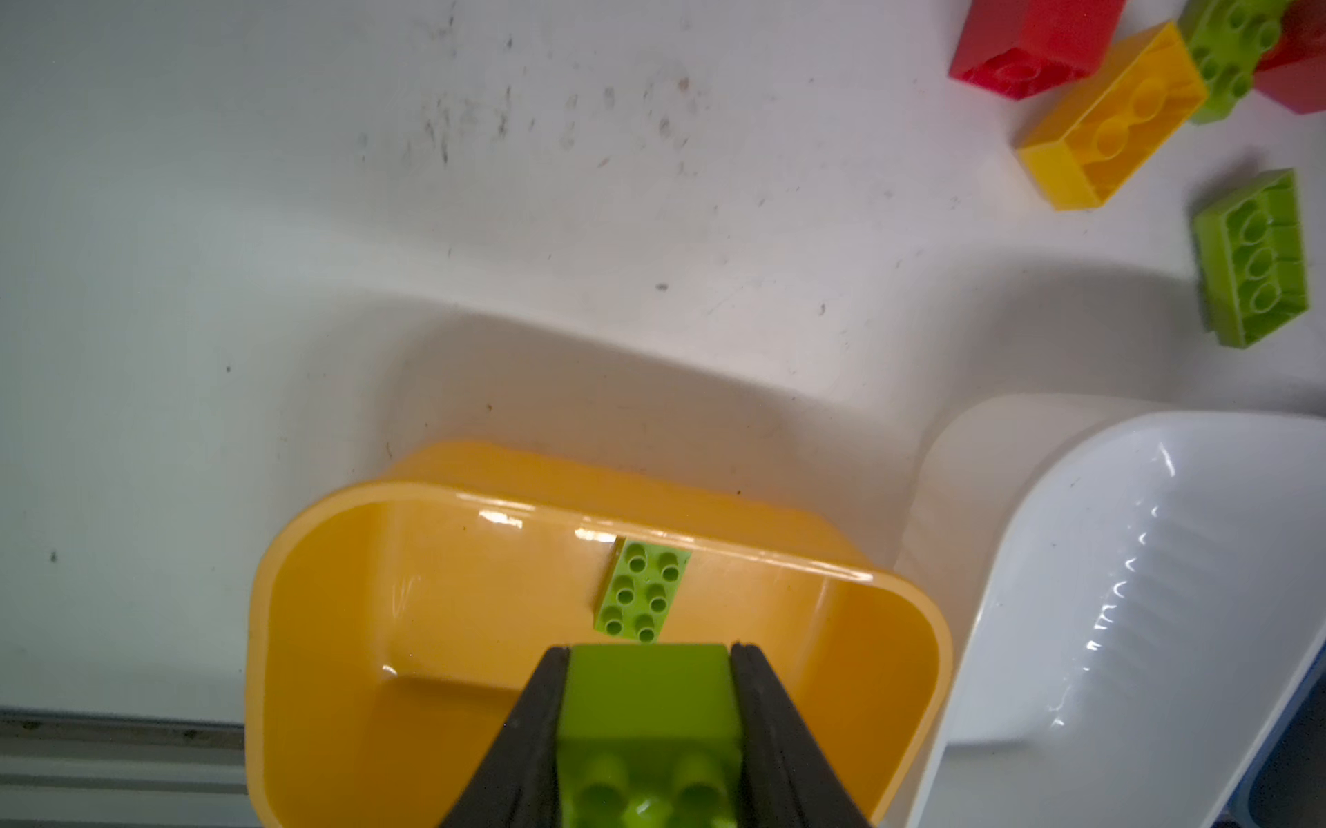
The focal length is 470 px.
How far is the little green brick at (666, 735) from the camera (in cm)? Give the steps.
True span ≈ 2.8 cm
Endpoints: (556, 735), (742, 735)
Span in pixels = 742 - 556 = 186 px
Depth = focal length × true span / span in pixels = 470 × 2.8 / 186 = 7.1 cm
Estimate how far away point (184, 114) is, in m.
0.158
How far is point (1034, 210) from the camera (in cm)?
19.5
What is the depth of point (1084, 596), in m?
0.256
